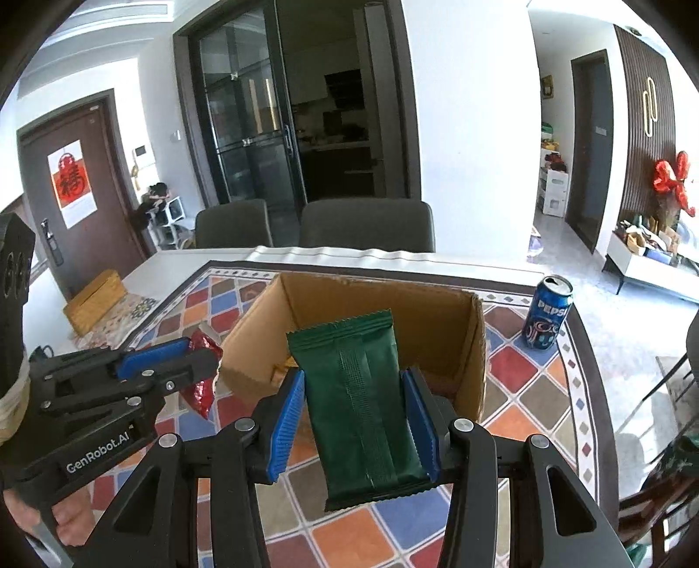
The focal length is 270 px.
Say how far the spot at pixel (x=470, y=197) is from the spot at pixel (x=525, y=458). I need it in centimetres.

roughly 133.4 centimetres

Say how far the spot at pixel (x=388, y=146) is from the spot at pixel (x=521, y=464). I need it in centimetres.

roughly 155.4 centimetres

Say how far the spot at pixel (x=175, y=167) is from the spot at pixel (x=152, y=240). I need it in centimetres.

roughly 66.3 centimetres

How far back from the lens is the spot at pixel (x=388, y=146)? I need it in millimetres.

roughly 1312 millimetres

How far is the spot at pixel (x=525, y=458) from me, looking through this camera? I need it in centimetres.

roughly 5.9 centimetres

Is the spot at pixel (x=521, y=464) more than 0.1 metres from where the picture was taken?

no

